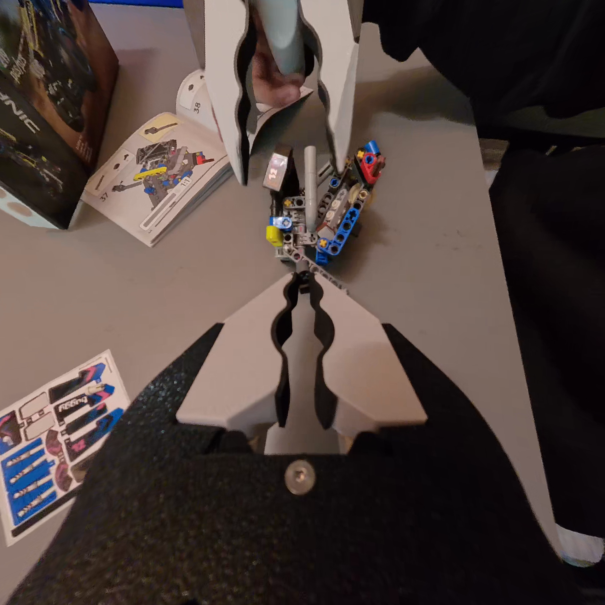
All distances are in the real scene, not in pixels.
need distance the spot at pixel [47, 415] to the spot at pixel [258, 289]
Straight line: 164mm.
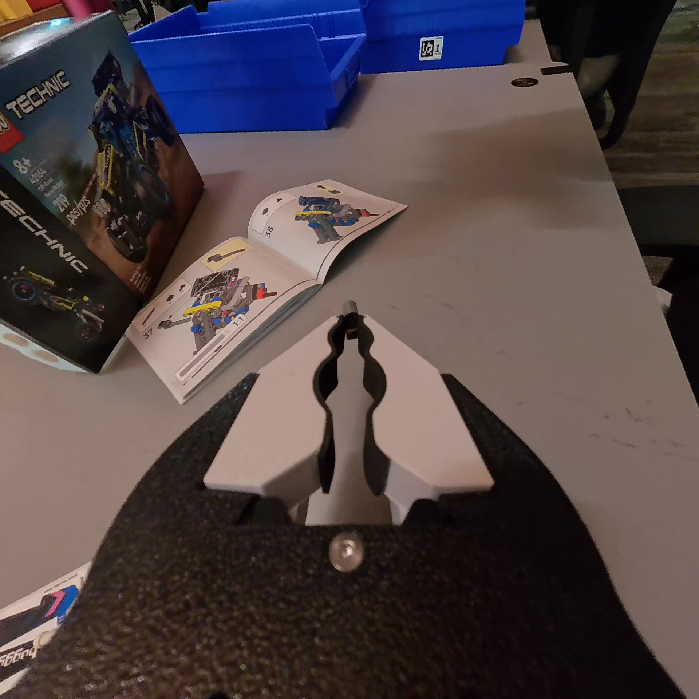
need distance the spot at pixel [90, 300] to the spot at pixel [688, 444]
Straight line: 371mm.
